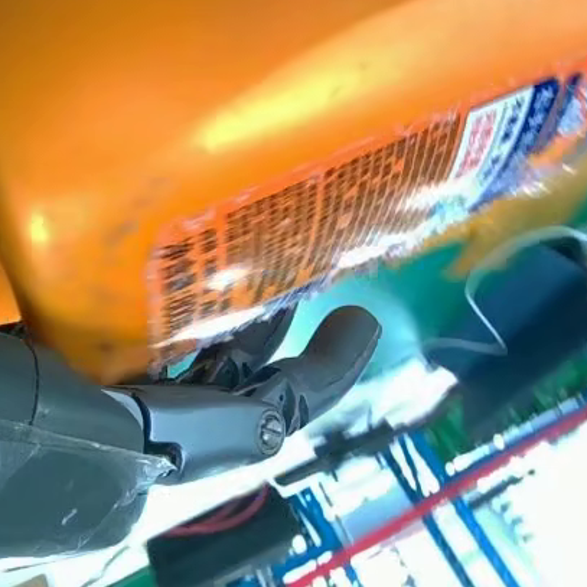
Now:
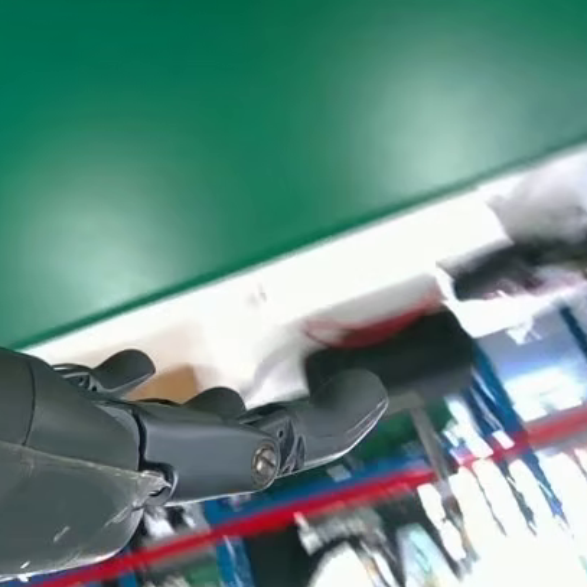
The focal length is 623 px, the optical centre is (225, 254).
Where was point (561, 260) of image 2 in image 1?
[359, 450]
